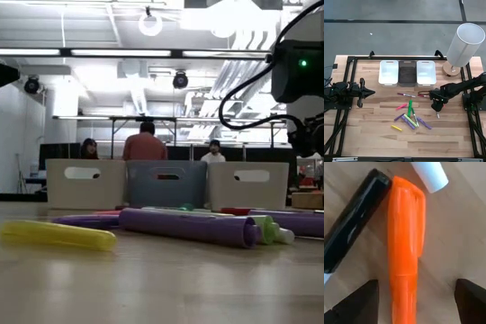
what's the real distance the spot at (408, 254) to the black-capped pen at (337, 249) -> 1.2 inches or so.
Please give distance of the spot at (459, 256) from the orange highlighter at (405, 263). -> Just about 1.1 inches.
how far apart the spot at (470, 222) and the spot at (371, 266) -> It's about 1.9 inches.
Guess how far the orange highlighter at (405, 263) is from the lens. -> That's 3.8 inches.
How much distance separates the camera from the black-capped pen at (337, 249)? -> 3.7 inches from the camera.
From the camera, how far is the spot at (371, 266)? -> Depth: 4.3 inches.
